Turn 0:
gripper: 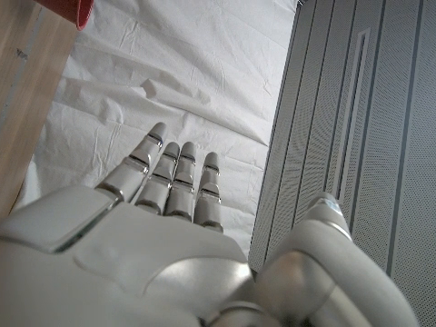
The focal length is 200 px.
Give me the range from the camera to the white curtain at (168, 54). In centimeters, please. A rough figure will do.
80 cm.

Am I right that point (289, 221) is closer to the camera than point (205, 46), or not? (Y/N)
N.

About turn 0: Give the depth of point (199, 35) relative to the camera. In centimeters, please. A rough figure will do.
84 cm.

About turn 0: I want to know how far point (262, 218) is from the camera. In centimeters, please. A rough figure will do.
185 cm.

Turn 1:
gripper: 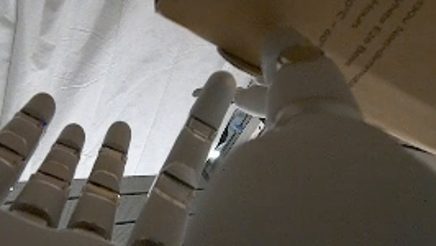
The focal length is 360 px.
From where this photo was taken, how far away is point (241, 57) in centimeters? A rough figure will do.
16 cm.

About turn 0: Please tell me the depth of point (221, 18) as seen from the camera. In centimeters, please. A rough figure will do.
90 cm.

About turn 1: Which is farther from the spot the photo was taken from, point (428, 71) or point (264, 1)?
Point (428, 71).

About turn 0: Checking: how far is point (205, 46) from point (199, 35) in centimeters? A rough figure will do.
5 cm.

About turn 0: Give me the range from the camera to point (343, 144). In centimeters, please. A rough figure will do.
144 cm.

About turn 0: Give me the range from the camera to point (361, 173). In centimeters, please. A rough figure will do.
131 cm.

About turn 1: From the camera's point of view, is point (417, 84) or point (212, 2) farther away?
Point (417, 84).

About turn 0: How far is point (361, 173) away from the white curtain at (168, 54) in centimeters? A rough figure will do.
129 cm.

